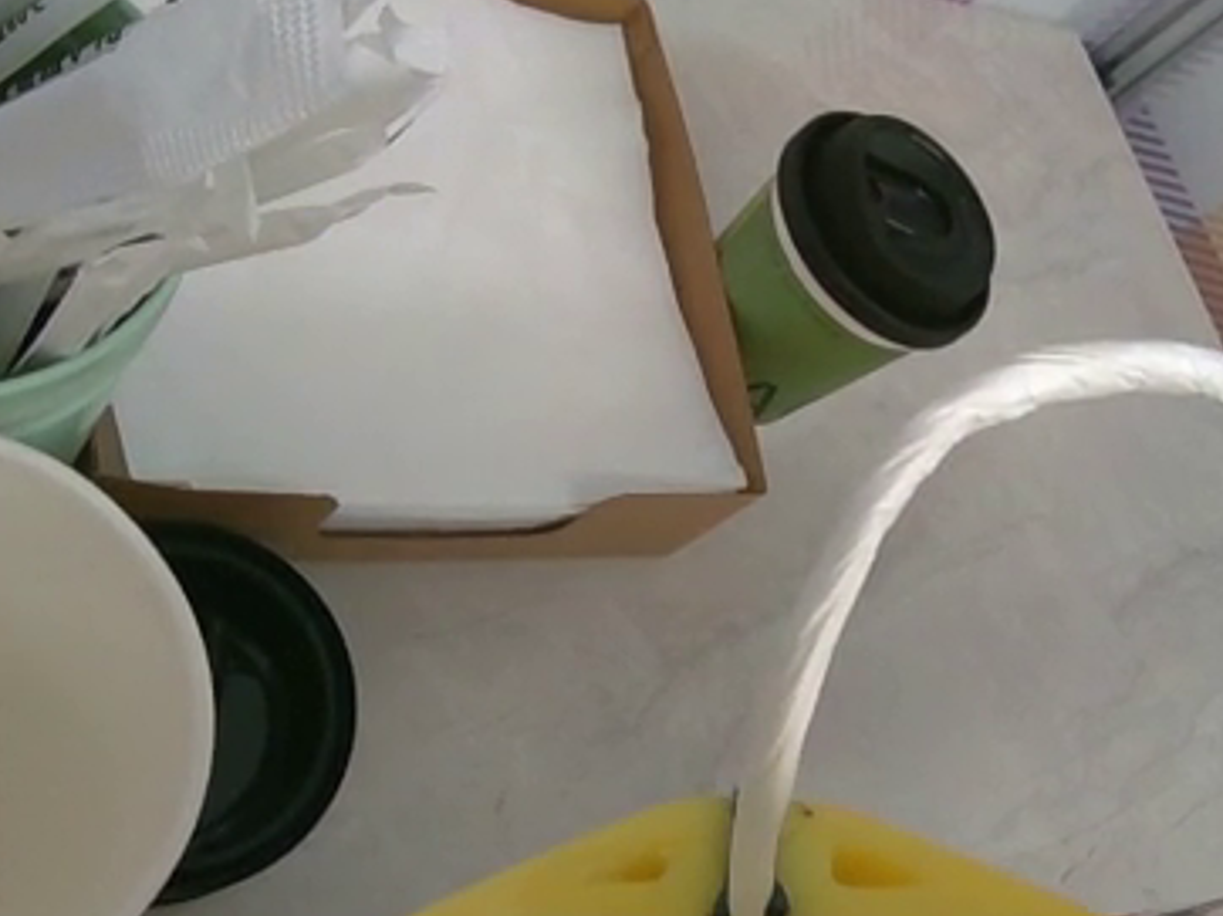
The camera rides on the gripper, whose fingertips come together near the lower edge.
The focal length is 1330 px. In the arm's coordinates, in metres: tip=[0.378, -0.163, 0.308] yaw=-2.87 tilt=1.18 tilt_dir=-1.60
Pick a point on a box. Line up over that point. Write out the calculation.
Box: pixel (690, 255)
Spot straight below the gripper: below the picture
Gap right in the picture ≈ 0.139 m
Gap up in the picture ≈ 0.289 m
Picture right, in the arm's axes = (cos(yaw), sin(yaw)) = (cos(-2.87), sin(-2.87)) = (-0.963, -0.268)
Picture up, in the arm's axes = (-sin(yaw), cos(yaw)) = (0.268, -0.963)
Move = gap right · picture right + gap up · picture up = 0.139 · (-0.963, -0.268) + 0.289 · (0.268, -0.963) = (-0.056, -0.316) m
Target = tip + move = (0.378, -0.163) + (-0.056, -0.316) = (0.322, -0.479) m
Distance to move = √((-0.056)² + (-0.316)²) = 0.321 m
Already lined up (within 0.02 m)? 0.321 ≥ 0.02, so no
